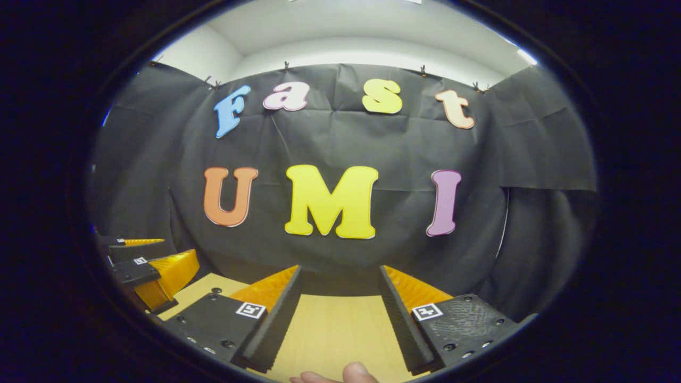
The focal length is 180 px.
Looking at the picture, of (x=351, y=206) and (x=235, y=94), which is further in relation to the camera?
(x=235, y=94)

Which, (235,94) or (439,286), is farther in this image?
(235,94)

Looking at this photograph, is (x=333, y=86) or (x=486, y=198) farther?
(x=333, y=86)

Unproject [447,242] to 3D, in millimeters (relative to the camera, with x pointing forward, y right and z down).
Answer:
(617, 466, 235)

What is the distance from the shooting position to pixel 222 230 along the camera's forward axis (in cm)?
65.2

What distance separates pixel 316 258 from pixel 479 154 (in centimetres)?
94.1

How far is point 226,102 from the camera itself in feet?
2.373

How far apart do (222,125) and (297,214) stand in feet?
2.406

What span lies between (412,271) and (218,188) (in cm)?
100.1

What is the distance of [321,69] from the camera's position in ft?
2.330

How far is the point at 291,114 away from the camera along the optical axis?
0.681 m

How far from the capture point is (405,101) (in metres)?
0.683

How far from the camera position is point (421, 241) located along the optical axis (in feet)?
2.049

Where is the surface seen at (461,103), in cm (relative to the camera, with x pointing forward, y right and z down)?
(63.5, 66.7, -58.4)

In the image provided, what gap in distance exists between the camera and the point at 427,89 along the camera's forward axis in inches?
26.75

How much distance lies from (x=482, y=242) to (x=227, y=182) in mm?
1291

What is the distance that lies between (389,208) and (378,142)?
31.0 cm

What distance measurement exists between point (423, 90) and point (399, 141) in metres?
0.441

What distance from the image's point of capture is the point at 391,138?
672 mm

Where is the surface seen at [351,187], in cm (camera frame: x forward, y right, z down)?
(65.3, 3.8, -3.6)

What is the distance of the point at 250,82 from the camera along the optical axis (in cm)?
72.8
